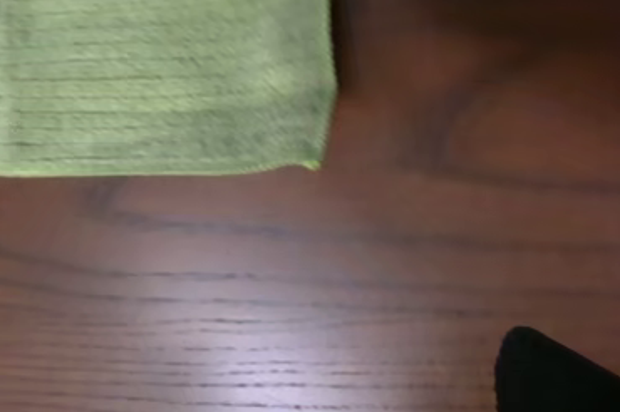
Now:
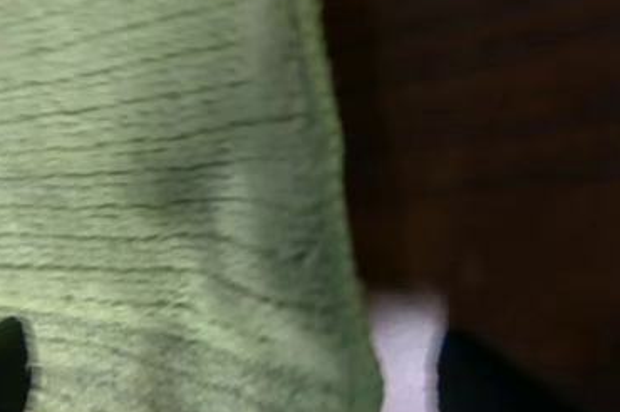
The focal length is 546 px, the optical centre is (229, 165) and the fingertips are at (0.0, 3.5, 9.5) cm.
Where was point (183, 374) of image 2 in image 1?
[221, 124]
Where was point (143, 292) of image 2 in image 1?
[201, 88]
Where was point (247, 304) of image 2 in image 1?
[267, 86]
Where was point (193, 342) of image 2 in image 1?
[229, 110]
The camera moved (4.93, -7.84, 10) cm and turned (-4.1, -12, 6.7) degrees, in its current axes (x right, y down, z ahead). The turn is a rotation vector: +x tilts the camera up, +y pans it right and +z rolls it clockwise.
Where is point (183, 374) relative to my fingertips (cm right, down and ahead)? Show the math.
In image 1: (221, 124)
Lens distortion: small
Without the rotation = (221, 124) rotated by (4.1, 12, -6.7) degrees = (330, 78)
Shift in y = 78 - 374 = -296 px
Pixels from centre = 78 - 165 = -87 px
Depth = (focal length * move down - pixels from centre * move ahead) / shift = (546 * (-7.84) - (-87) * 10) / (-296) = (-4280.64 - (-870)) / (-296) = -3410.64 / (-296) = 11.5 cm
Right of the camera = (x - centre x) * depth / focal length = (183 - 229) * 11.5 / 546 = -1.0 cm
Down from the camera = (y - centre y) * depth / focal length = (374 - 165) * 11.5 / 546 = 4.4 cm
From the fingertips = (right, down, depth) - fingertips = (-1.0, 4.4, 11.5) - (0.0, 3.5, 9.5) = (-1.0, 0.9, 2.0) cm
Between the fingers? maybe
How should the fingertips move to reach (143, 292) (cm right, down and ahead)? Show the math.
In image 1: (201, 88)
Lens distortion: small
Without the rotation = (201, 88) rotated by (4.1, 12, -6.7) degrees = (305, 44)
Shift in y = 44 - 292 = -248 px
Pixels from centre = 44 - 165 = -121 px
Depth = (focal length * move down - pixels from centre * move ahead) / shift = (546 * (-7.84) - (-121) * 10) / (-248) = (-4280.64 - (-1210)) / (-248) = -3070.64 / (-248) = 12.4 cm
Right of the camera = (x - centre x) * depth / focal length = (143 - 229) * 12.4 / 546 = -2.0 cm
Down from the camera = (y - centre y) * depth / focal length = (292 - 165) * 12.4 / 546 = 2.9 cm
From the fingertips = (right, down, depth) - fingertips = (-2.0, 2.9, 12.4) - (0.0, 3.5, 9.5) = (-2.0, -0.6, 2.9) cm
Between the fingers? no
